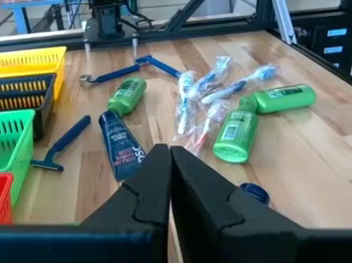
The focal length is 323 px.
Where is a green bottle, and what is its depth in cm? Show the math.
Location: (235, 133)
Opposite edges: (224, 122), (254, 136)
Size in the image = √((254 - 224)² + (136 - 122)²) = 33 px
True size ≈ 3.8 cm
Depth = focal length · true size / size in the image = 323 · 3.8 / 33 = 37.2 cm
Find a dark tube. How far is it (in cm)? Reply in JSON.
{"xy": [118, 140], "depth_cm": 38.0}
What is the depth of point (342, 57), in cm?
78.4
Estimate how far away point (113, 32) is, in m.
0.729
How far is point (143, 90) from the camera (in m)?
0.502
